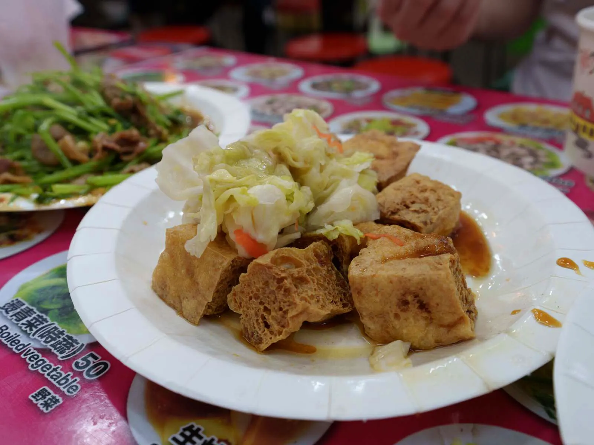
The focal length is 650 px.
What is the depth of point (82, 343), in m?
0.276
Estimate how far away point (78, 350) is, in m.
0.273
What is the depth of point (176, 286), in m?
0.283
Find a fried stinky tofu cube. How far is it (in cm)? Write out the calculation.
Position in the image: (411, 289)
Opposite edges: (362, 250), (471, 338)
Size in pixels = √((471 − 362)² + (338 − 250)²) = 140 px
Actual size ≈ 5.6 cm
Depth = focal length × actual size / size in pixels = 650 × 5.6 / 140 = 26.0 cm
